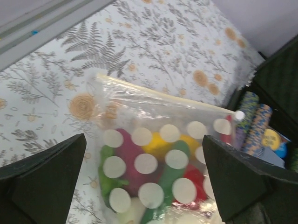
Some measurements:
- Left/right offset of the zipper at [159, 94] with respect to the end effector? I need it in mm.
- 25 mm to the right
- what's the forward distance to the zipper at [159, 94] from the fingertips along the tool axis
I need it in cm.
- 16.1 cm
